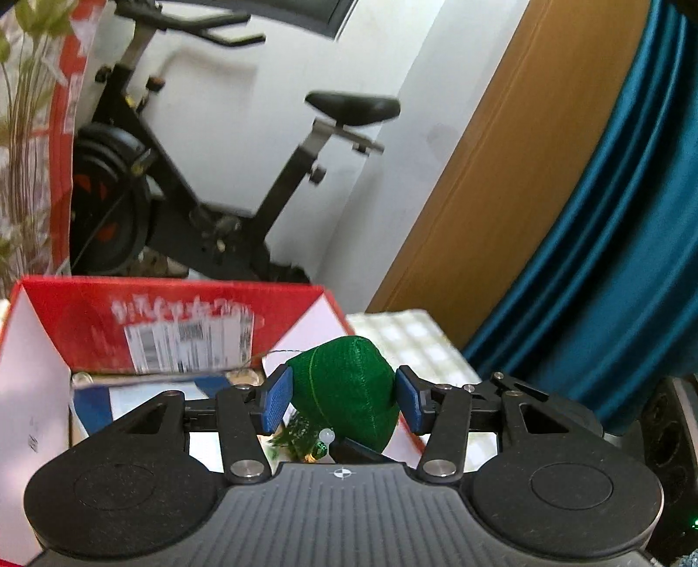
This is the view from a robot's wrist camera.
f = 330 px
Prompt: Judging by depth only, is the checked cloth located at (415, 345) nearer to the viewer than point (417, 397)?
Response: no

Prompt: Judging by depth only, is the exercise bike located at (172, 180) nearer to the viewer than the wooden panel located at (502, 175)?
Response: no

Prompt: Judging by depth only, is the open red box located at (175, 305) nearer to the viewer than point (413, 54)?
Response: yes

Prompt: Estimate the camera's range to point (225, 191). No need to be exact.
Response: Its depth is about 1.09m.

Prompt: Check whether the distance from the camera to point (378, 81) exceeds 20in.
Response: yes

